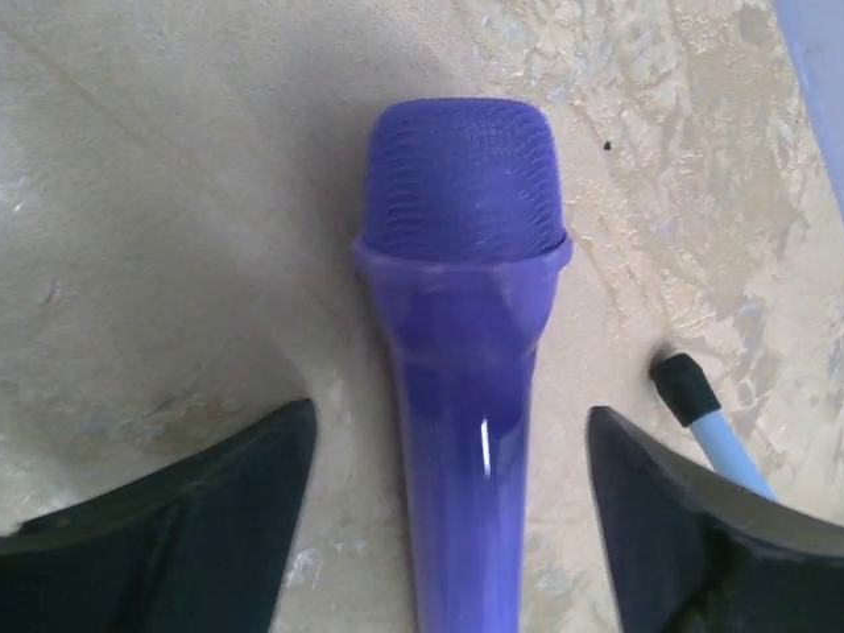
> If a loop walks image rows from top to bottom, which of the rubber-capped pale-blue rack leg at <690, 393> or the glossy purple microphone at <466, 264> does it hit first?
the glossy purple microphone
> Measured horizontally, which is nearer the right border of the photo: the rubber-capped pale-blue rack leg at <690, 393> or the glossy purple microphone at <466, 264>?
the rubber-capped pale-blue rack leg
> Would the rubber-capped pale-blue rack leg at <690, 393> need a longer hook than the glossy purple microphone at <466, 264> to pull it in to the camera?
yes
